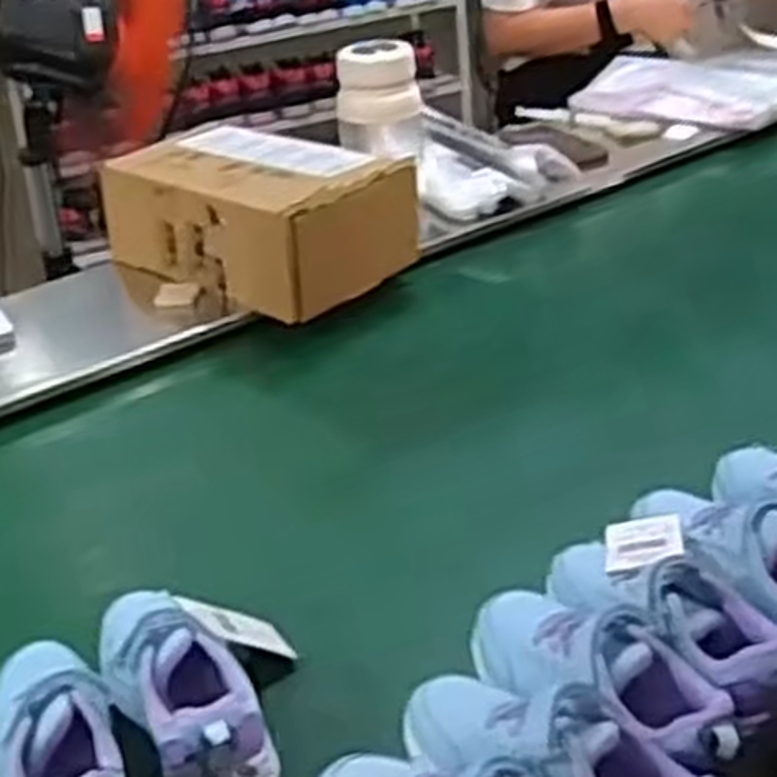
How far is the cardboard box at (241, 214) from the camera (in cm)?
133.8
